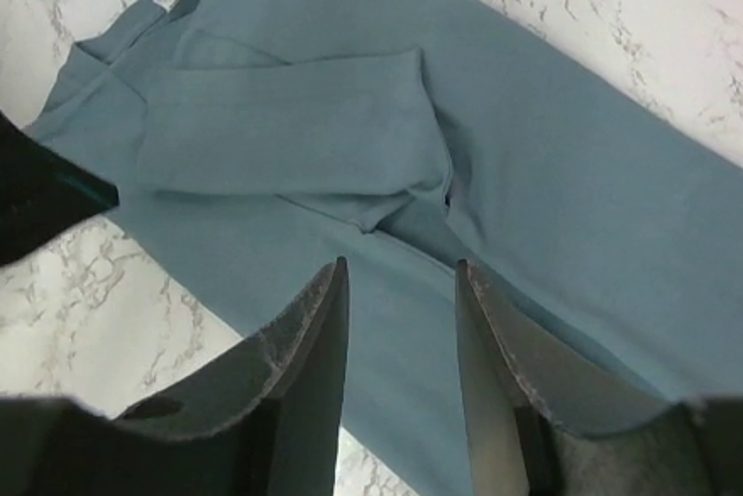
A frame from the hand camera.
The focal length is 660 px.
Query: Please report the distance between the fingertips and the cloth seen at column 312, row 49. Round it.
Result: Roughly 32 centimetres
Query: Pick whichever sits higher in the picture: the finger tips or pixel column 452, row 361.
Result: The finger tips
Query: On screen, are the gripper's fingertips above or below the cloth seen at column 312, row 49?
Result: Below
